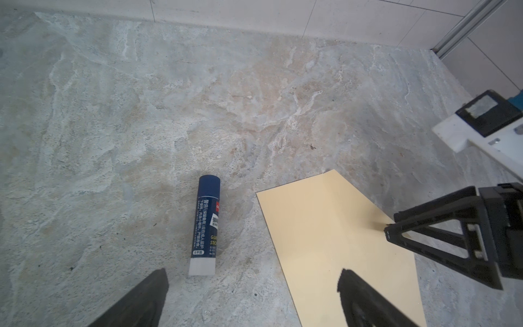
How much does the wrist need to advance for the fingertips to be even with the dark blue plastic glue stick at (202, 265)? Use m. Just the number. 0.058
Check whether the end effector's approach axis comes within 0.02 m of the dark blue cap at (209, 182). no
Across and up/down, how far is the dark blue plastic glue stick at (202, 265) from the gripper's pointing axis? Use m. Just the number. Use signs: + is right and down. -0.046, 0.061
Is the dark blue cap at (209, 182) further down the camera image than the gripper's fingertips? no
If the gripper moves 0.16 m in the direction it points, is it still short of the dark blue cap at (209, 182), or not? no
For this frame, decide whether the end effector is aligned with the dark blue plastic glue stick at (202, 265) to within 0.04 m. no
